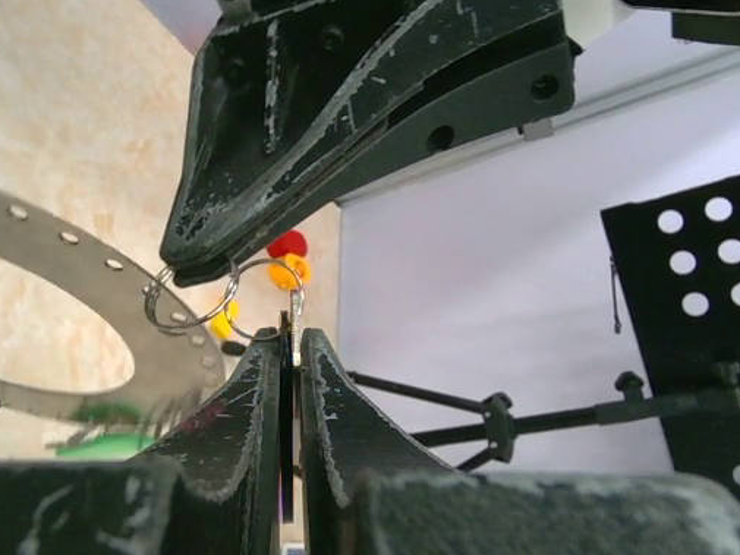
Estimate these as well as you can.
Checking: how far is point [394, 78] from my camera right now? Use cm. Roughly 15.7 cm
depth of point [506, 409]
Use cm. Roughly 68.8 cm
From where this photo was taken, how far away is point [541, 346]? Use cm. Roughly 88.4 cm
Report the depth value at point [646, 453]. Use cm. Roughly 77.0 cm
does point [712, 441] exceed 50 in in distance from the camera No
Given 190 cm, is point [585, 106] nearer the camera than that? Yes
